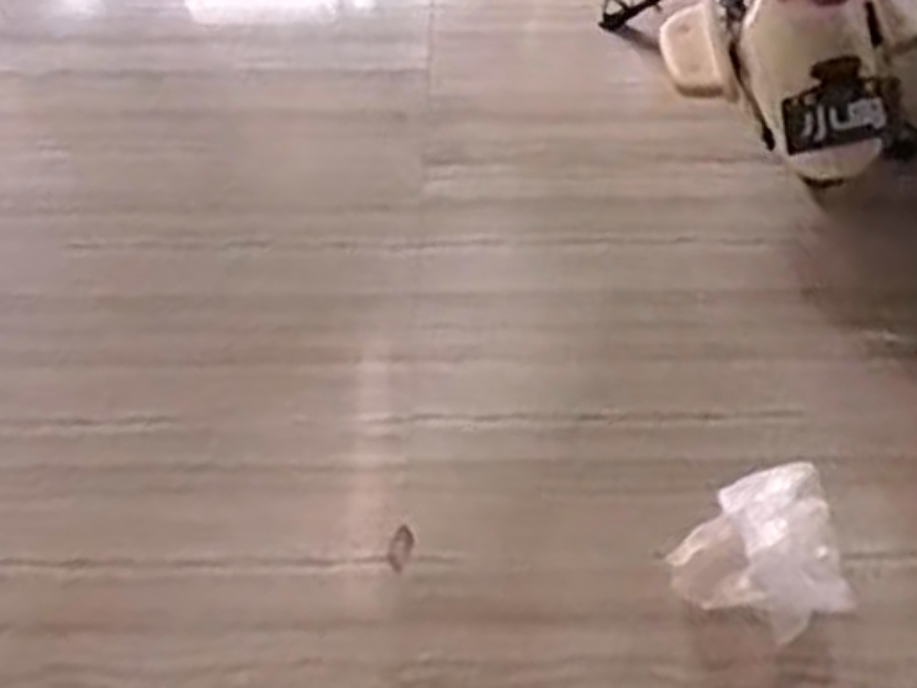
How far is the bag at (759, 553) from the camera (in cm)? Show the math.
Opposite edges: (674, 590), (836, 535)
Physical size ≈ 19.4 cm
Size in pixels = √((836 − 674)² + (590 − 535)²) = 171 px
Focal length ≈ 1260 px
Distance = focal length × physical size ÷ size in pixels = 1260 × 19.4 ÷ 171 = 142.9 cm
